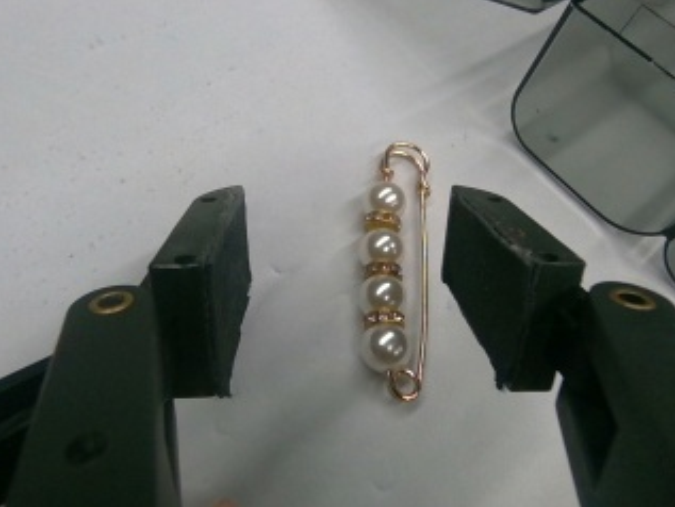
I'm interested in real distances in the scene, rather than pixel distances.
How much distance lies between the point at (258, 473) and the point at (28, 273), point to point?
2.8 inches
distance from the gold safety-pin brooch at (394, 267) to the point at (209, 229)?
2.2 inches
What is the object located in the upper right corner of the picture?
A transparent grey container
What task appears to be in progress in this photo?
The gripper appears to be positioned to pick up a small item from a white surface.
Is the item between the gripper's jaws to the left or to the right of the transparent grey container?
Left
